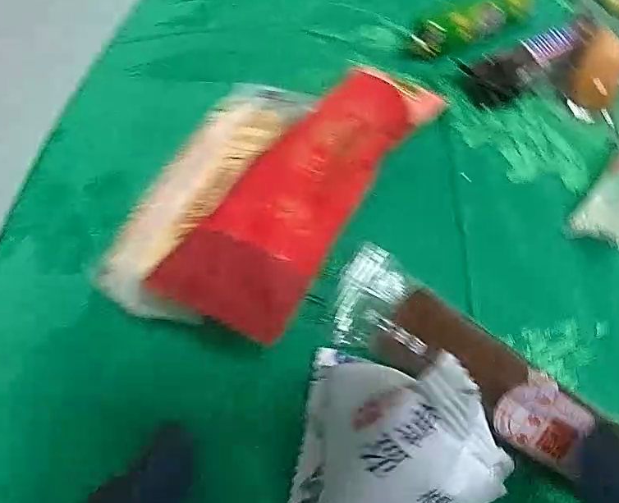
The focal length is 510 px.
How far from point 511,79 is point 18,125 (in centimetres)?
21.3

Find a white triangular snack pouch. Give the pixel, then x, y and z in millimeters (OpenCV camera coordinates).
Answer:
(398, 463), at (17, 41, 92)

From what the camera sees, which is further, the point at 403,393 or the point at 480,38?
the point at 480,38

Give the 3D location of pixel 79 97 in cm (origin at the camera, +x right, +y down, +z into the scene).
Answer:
(-11.6, -7.7, 22.7)

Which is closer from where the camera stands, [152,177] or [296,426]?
[296,426]

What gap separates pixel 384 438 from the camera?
0.091 metres

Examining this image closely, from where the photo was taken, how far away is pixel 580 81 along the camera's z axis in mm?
206

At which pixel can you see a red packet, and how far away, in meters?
[295, 184], 0.144 meters

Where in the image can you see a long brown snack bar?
[509,372]

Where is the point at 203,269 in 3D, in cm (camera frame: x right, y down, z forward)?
(-2.9, 0.5, 13.6)

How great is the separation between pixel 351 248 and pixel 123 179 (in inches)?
3.77

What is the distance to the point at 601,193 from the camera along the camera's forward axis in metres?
0.165

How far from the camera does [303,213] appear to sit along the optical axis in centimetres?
14.0

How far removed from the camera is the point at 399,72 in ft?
0.745

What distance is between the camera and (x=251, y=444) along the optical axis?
13.2 cm

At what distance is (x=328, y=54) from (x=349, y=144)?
0.100 m

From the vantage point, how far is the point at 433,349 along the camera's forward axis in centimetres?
13.1

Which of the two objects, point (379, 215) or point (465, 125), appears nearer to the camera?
point (379, 215)

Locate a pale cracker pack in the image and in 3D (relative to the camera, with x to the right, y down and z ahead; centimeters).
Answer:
(205, 167), at (-3.6, -2.8, 16.9)

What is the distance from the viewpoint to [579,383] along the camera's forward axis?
13.6 cm

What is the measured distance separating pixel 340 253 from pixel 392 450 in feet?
0.277
